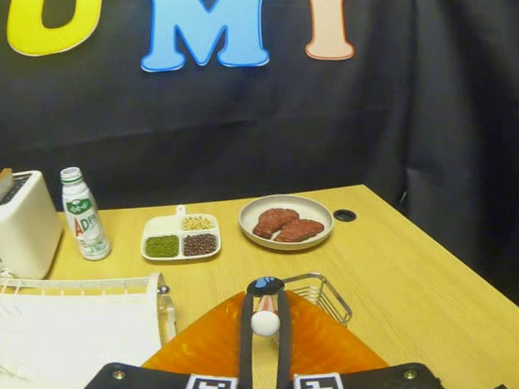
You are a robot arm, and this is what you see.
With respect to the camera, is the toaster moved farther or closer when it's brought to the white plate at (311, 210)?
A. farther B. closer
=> A
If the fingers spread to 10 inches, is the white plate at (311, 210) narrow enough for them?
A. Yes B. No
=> A
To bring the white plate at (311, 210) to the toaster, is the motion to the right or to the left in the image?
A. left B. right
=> A
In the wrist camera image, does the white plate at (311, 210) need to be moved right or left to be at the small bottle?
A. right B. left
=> B
